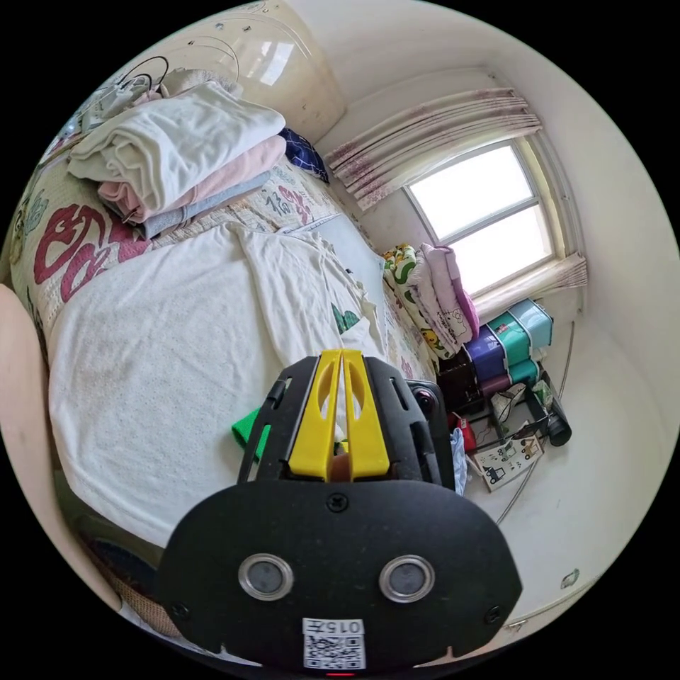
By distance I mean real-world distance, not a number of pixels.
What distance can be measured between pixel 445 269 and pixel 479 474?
192.7 cm

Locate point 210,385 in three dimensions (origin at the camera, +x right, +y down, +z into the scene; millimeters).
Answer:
(-141, 43, 185)

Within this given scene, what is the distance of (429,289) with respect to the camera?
1294 mm

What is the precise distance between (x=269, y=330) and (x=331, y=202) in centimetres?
134.7

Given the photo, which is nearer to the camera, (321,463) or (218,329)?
(321,463)

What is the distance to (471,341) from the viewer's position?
182.5cm

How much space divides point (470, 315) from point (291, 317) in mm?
1491

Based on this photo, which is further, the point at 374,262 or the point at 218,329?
the point at 374,262

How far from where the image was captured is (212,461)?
15.1 cm

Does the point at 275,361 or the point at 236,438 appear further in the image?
the point at 275,361

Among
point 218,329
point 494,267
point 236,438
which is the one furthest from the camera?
point 494,267

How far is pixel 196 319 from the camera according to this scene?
198 millimetres

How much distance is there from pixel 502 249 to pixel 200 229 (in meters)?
2.73

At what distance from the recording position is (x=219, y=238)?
10.95 inches

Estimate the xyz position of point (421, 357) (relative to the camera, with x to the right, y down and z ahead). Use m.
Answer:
(0.552, 0.079, 1.312)

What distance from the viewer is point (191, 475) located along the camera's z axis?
0.416ft

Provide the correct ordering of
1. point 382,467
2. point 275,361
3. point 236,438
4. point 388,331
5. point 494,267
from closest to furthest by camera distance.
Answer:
1. point 382,467
2. point 236,438
3. point 275,361
4. point 388,331
5. point 494,267

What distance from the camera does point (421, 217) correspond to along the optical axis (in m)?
1.60

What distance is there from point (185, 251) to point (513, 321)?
2.47 meters

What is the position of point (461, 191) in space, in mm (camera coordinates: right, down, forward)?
(1247, -1608, 1471)

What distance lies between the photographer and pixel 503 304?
1.71 metres

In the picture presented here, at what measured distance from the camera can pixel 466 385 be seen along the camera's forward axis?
5.993 ft

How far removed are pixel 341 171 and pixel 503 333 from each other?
2198 mm
